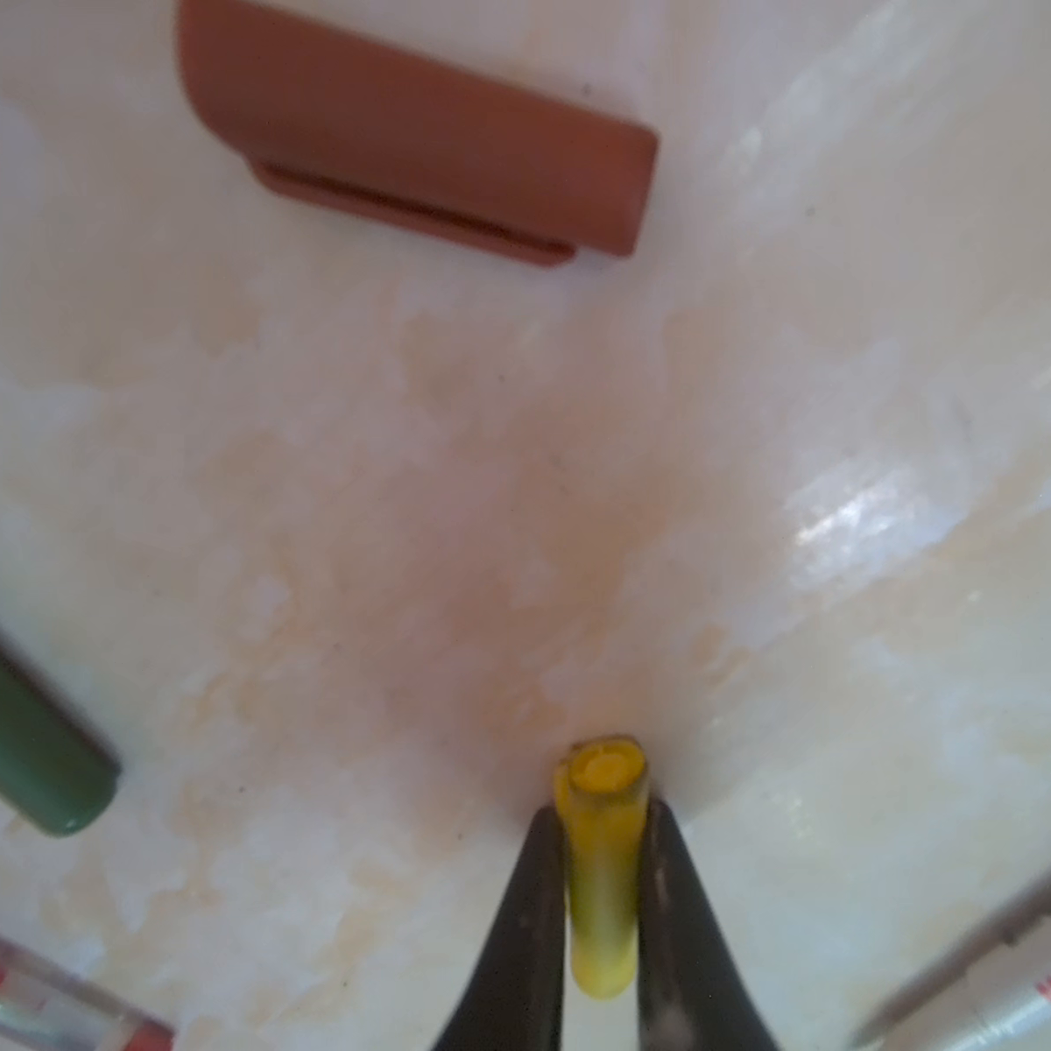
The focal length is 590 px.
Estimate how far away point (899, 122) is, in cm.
6.0
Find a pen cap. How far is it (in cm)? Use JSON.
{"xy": [290, 78], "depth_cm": 5.4}
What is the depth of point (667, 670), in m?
0.09
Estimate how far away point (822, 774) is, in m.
0.09
